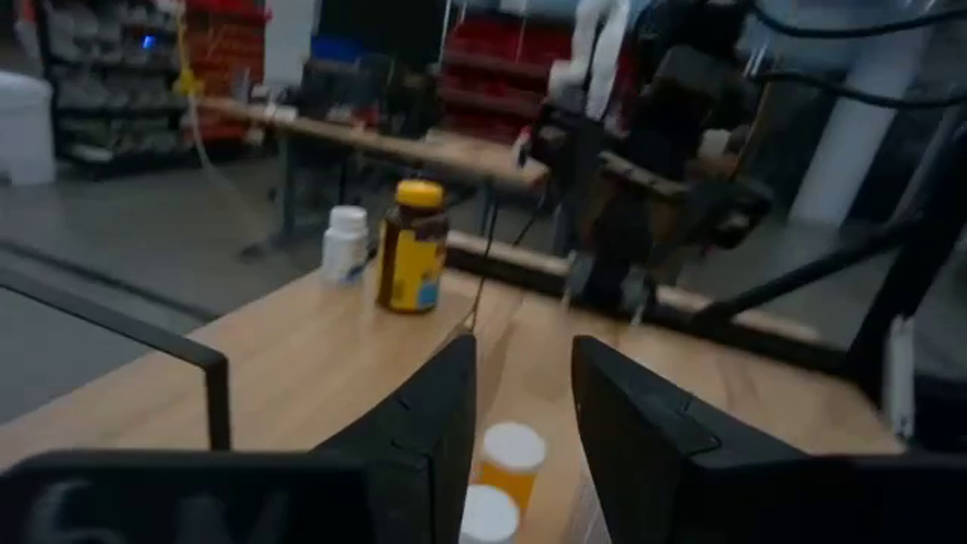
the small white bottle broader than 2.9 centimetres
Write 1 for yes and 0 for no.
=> 1
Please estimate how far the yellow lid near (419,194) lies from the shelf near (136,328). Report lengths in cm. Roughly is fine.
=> 34 centimetres
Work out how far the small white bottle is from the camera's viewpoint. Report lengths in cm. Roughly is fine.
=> 57 centimetres
